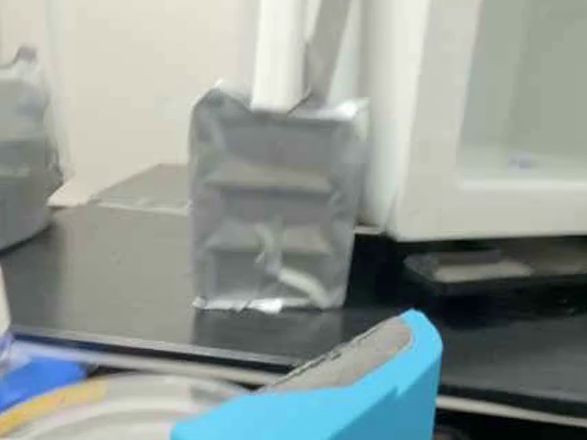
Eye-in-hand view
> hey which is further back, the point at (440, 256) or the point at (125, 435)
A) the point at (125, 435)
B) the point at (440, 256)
B)
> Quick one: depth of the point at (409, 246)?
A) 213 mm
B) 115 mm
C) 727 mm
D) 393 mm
D)
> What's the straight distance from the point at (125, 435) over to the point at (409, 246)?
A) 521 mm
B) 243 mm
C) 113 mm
B)
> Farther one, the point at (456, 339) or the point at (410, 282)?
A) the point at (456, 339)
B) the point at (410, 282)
B)
